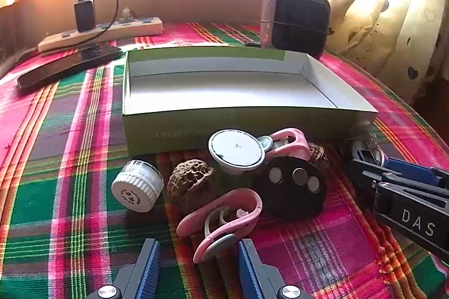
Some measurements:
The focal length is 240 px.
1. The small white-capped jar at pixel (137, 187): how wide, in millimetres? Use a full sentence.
For the small white-capped jar at pixel (137, 187), the width is 26 mm.
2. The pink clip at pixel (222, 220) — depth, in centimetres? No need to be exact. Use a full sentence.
The distance from the camera to the pink clip at pixel (222, 220) is 13 cm.
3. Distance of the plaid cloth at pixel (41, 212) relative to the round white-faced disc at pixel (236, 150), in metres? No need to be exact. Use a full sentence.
A straight line from the round white-faced disc at pixel (236, 150) to the plaid cloth at pixel (41, 212) would be 0.13 m long.
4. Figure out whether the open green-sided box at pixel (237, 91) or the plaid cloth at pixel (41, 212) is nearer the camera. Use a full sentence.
Comparing how far the plaid cloth at pixel (41, 212) and the open green-sided box at pixel (237, 91) are from the camera, the nearer is the plaid cloth.
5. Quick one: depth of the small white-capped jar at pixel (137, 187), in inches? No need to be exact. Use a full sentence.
The small white-capped jar at pixel (137, 187) sits 5 in from the camera.
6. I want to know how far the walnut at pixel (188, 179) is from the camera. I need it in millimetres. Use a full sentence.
Relative to the camera, the walnut at pixel (188, 179) sits at a depth of 129 mm.
